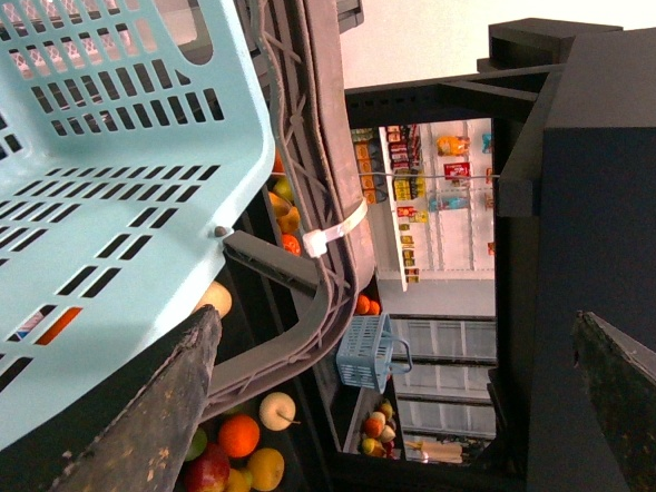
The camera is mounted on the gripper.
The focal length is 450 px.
Along the gripper's pointing direction, how far is the fingertip plane from the slotted basket @ column 100, row 126? (Unit: metres) Number only.
0.257
I need to line up with the slotted basket @ column 100, row 126. How far sideways? (Unit: metres) Number only. Count right as positive.
-0.205
